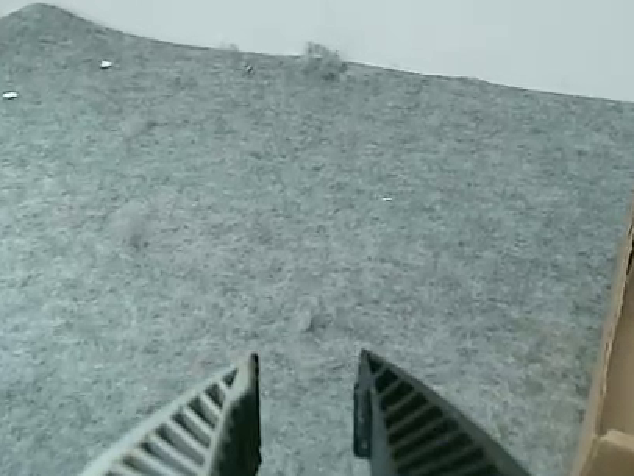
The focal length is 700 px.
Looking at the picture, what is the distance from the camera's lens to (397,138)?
451 millimetres

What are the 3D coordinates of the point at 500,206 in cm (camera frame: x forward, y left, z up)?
(39.9, -10.5, 1.8)

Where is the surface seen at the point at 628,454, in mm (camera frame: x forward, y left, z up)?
(203, -91, -63)

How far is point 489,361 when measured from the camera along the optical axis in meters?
0.32

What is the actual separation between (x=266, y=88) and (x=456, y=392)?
276mm

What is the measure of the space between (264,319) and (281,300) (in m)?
0.01

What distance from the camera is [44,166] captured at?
427mm

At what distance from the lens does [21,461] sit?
0.28m

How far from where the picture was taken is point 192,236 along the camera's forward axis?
0.38 meters

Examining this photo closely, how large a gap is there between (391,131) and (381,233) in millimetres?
100

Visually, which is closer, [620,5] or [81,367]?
[81,367]

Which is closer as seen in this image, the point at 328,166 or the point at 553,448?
the point at 553,448

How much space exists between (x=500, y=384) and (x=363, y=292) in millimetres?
80

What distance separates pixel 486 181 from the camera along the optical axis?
41.6cm

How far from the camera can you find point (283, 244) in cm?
37.5

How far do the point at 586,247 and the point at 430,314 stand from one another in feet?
0.33

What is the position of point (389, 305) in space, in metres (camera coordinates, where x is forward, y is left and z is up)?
(0.340, -0.035, -0.033)

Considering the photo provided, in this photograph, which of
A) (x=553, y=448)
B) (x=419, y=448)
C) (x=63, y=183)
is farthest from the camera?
(x=63, y=183)

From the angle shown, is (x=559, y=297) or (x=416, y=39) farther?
(x=416, y=39)

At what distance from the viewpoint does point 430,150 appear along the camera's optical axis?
44.1cm

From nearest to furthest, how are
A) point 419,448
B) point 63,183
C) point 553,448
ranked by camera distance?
1. point 419,448
2. point 553,448
3. point 63,183

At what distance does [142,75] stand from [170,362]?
0.880 ft

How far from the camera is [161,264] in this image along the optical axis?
0.36 metres
